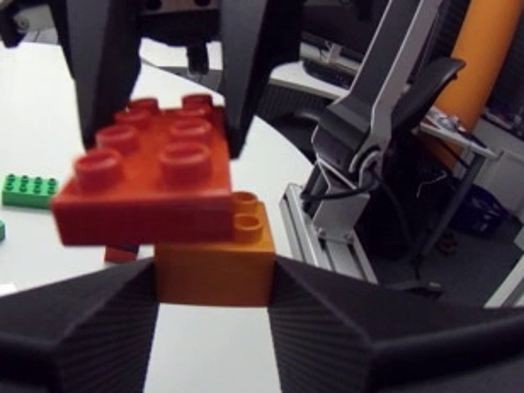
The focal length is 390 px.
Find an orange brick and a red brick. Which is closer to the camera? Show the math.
Orange brick: pixel (215, 262), depth ≈ 9.9 cm
Red brick: pixel (155, 169), depth ≈ 7.3 cm
Comparison: 7.3 < 9.9
Answer: red brick
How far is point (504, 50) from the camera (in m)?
1.727
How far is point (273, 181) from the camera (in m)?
0.608
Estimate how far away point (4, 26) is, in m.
0.146
